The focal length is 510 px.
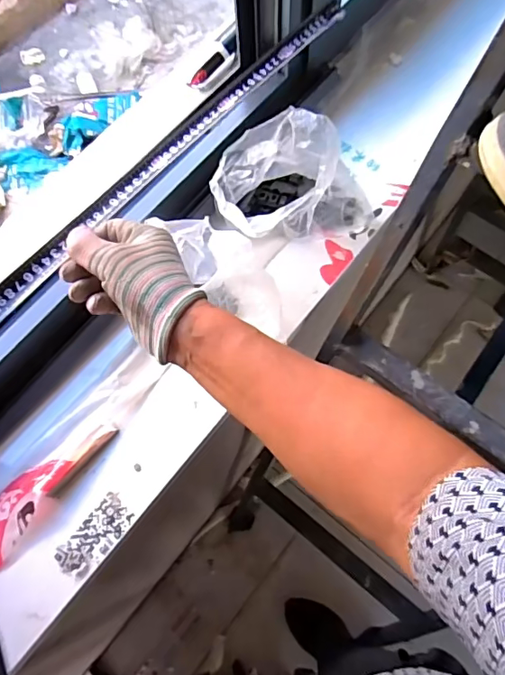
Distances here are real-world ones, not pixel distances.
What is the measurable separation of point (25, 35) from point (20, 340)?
2.14 m

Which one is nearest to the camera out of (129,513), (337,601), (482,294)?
(129,513)

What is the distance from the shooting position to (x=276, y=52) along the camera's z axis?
1.751ft

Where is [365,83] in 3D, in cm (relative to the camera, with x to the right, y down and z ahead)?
(17.2, -38.9, 76.8)

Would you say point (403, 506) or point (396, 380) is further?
point (396, 380)

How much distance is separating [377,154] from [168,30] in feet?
5.59

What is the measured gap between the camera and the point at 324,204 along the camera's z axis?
0.65m

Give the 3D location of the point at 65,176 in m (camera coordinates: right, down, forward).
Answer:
(-0.301, -0.260, 0.797)

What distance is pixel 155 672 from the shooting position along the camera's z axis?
1233mm

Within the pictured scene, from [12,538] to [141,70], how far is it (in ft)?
6.50

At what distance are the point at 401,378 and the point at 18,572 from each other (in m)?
0.48

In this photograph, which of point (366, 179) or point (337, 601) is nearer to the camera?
point (366, 179)

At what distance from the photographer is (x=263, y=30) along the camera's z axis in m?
0.64

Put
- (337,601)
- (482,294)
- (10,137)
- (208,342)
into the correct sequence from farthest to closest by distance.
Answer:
(10,137), (482,294), (337,601), (208,342)

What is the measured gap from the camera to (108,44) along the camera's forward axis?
204.4cm

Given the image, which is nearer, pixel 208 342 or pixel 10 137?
pixel 208 342

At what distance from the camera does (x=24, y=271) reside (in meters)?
0.41

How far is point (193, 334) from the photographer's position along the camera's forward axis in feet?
1.27

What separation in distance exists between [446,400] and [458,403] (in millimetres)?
13

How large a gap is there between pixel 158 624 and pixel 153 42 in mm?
2057

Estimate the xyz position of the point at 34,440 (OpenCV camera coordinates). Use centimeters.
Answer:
(-26.2, 12.3, 60.4)

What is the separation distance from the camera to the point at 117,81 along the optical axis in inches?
79.90

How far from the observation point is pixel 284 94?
68.7 centimetres
